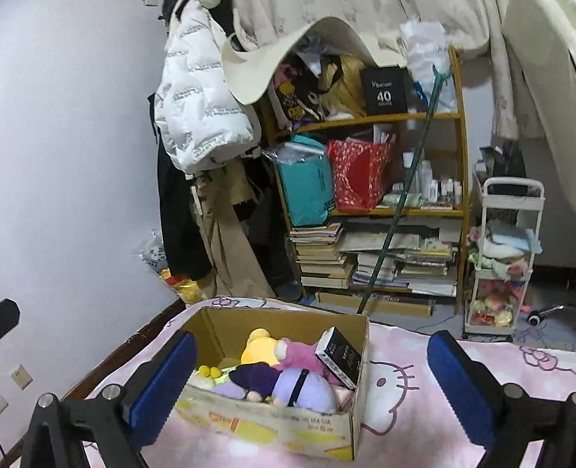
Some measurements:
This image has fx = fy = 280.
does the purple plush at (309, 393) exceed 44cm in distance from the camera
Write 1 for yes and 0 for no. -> 0
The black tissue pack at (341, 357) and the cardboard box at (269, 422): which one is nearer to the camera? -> the cardboard box
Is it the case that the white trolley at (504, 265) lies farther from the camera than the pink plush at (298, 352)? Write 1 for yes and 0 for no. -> 1
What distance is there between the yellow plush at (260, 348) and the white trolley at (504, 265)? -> 72.4cm
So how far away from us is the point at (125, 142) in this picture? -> 104.8cm
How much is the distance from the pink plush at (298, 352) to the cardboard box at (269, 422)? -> 8.1cm
